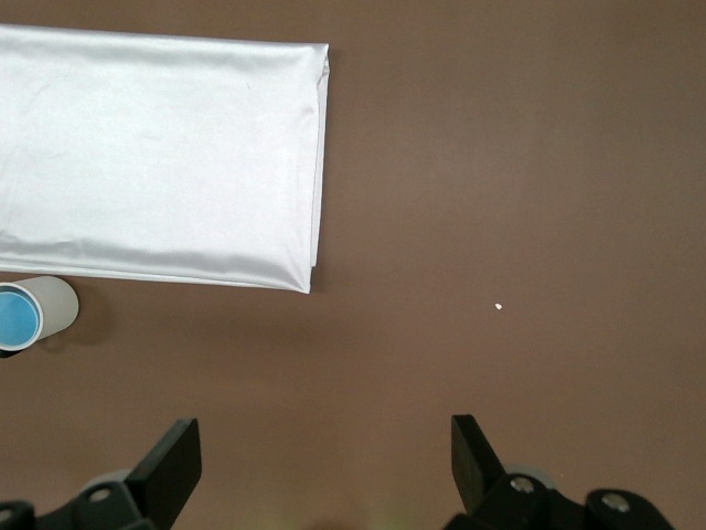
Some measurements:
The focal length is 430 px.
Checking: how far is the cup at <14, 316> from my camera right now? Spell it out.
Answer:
fifty-six centimetres
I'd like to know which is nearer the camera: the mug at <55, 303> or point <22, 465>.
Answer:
the mug at <55, 303>
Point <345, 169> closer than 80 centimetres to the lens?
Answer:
yes
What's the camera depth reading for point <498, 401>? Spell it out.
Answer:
sixty-six centimetres
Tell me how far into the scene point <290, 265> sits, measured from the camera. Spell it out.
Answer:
sixty-two centimetres
